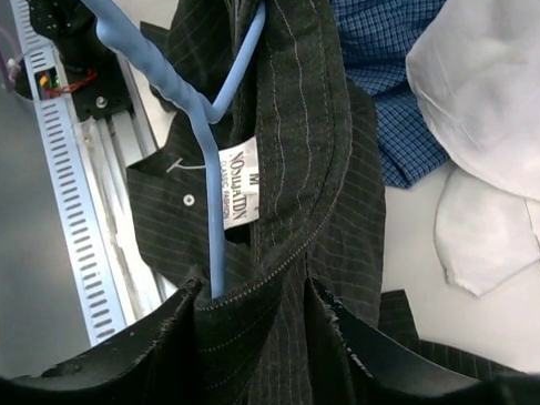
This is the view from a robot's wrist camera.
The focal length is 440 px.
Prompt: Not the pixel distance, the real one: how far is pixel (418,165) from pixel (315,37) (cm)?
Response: 37.9

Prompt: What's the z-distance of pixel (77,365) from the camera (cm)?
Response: 7.6

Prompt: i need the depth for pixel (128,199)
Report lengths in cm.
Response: 49.5

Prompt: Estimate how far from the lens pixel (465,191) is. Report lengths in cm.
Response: 48.6

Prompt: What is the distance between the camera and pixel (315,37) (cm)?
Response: 15.1

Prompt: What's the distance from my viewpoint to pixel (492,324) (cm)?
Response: 43.3

